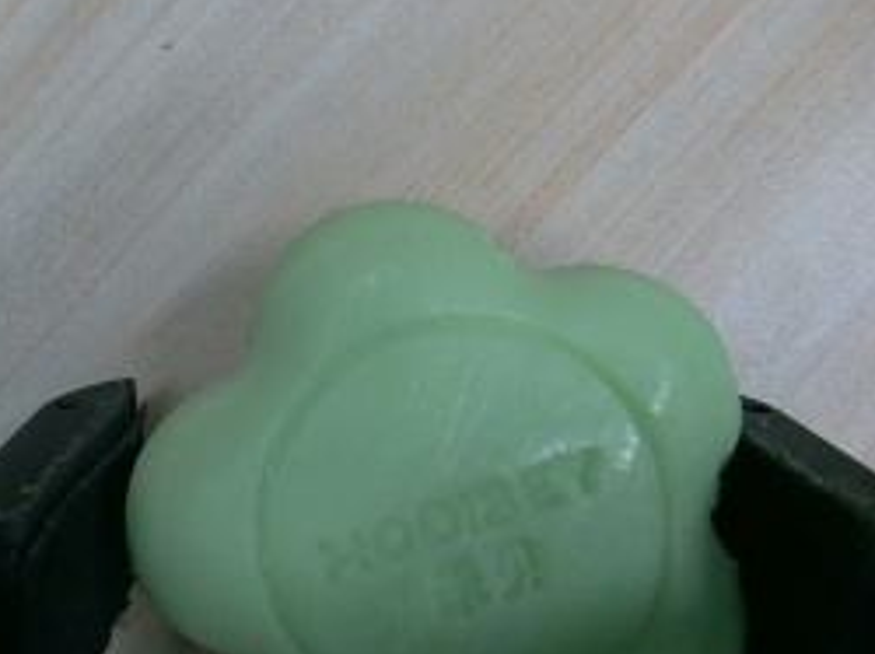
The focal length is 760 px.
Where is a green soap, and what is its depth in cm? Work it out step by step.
Pixel: (421, 501)
Endpoints: (130, 505), (711, 496)
Apparent size = √((711 − 130)² + (505 − 496)²) = 581 px
Real size ≈ 5.2 cm
Depth = focal length × real size ÷ apparent size = 760 × 5.2 ÷ 581 = 6.8 cm
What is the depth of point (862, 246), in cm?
10.8
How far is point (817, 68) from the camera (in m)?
0.108
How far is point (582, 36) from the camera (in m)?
0.108
